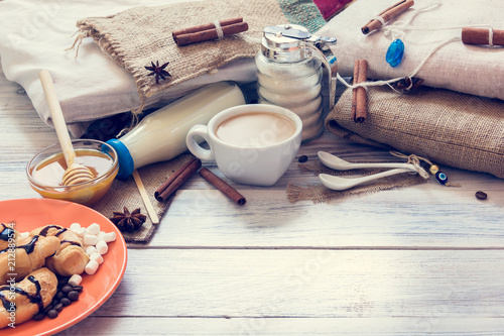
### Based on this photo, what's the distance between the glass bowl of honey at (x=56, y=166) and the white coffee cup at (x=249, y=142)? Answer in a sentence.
A straight line from the glass bowl of honey at (x=56, y=166) to the white coffee cup at (x=249, y=142) would be 203 mm long.

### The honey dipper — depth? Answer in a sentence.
The honey dipper appears at a camera distance of 780 mm.

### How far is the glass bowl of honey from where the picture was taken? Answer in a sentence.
The distance from the camera to the glass bowl of honey is 785 mm.

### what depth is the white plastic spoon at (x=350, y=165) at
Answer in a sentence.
The white plastic spoon at (x=350, y=165) lies at roughly 811 mm from the camera.

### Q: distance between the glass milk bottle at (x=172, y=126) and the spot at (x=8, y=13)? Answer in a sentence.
Measured point to point, the glass milk bottle at (x=172, y=126) and the spot at (x=8, y=13) are 321 mm apart.

